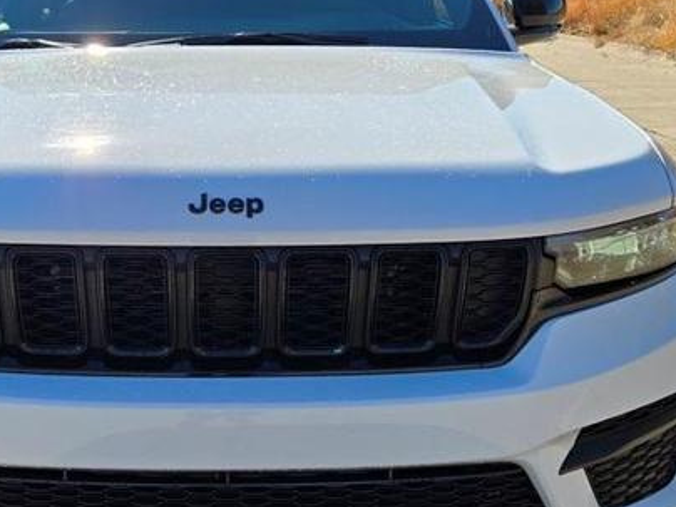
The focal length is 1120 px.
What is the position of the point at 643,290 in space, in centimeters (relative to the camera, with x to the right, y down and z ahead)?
(58, 7, 221)

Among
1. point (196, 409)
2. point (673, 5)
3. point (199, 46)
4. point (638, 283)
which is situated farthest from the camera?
point (673, 5)

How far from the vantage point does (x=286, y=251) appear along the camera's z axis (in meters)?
1.96

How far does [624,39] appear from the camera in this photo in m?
21.9

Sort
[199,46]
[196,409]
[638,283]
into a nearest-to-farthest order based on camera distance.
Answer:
1. [196,409]
2. [638,283]
3. [199,46]

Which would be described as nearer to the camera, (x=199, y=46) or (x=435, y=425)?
(x=435, y=425)

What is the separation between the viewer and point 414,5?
11.4ft

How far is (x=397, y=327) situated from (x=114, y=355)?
510 mm

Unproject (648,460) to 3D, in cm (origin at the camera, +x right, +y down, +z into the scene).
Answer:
(59, 40, 221)

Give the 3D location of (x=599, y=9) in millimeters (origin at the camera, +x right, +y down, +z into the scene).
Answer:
(5611, -5287, 25067)

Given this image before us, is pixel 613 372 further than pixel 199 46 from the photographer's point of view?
No

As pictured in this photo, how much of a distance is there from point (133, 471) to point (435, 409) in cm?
53

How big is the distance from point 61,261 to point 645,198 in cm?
111

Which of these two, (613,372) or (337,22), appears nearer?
(613,372)

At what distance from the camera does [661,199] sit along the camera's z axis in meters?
2.24

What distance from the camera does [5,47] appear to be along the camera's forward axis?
10.1 ft

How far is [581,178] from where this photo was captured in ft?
7.01

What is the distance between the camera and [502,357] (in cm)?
205

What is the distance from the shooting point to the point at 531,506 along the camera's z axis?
6.74 feet

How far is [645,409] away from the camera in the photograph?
2.16m

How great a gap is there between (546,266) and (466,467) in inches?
15.5

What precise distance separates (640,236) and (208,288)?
33.1 inches

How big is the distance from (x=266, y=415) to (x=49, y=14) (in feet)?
6.25
